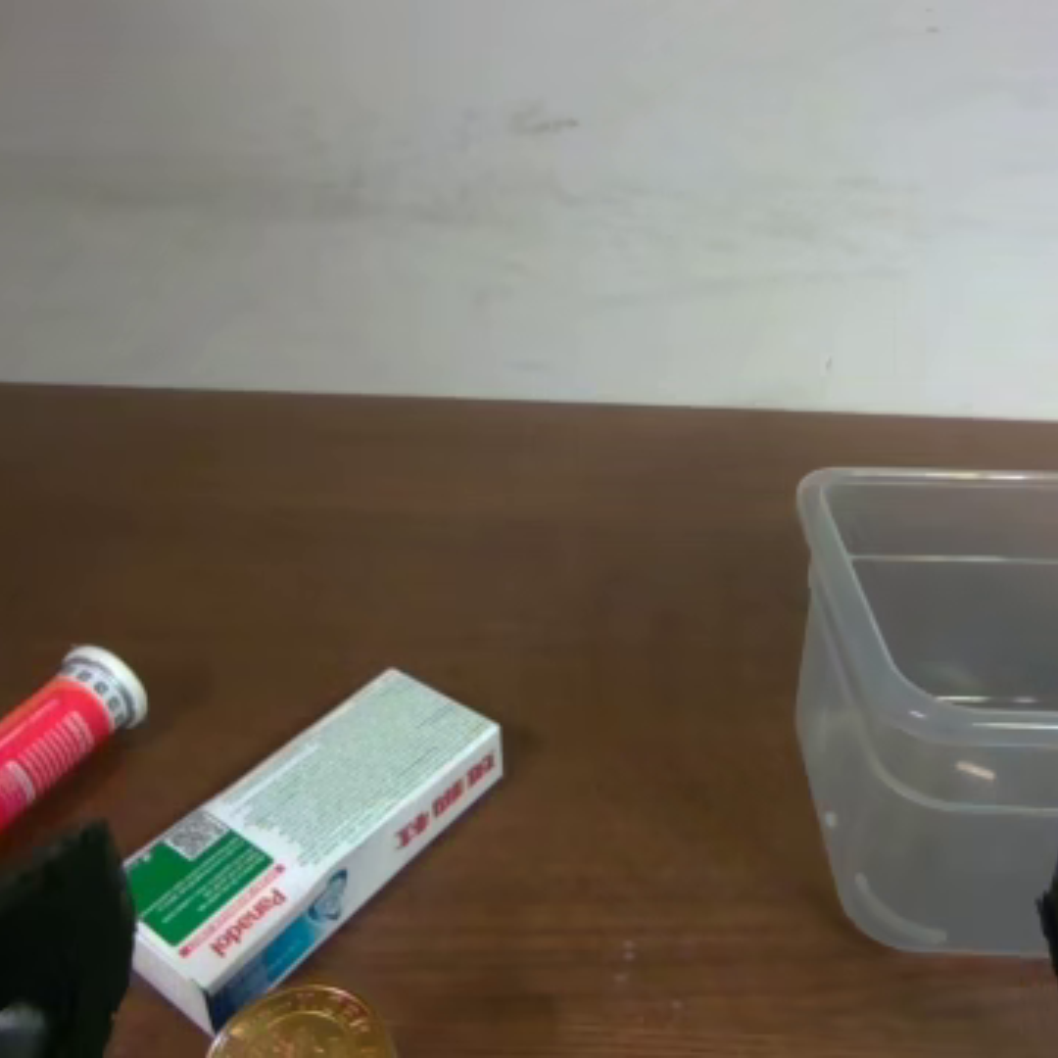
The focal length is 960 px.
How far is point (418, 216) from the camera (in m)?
0.580
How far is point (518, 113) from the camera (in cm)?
55.0
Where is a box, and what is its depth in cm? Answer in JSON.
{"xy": [265, 868], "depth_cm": 26.8}
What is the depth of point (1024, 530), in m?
0.339
